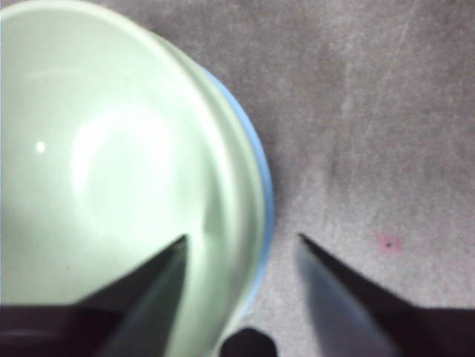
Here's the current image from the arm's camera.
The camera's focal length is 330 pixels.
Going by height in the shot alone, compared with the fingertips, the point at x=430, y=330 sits lower.
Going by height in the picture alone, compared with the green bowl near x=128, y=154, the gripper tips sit lower.
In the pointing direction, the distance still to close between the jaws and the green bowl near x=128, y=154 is 0.06 m.
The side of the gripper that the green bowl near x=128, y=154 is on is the left.
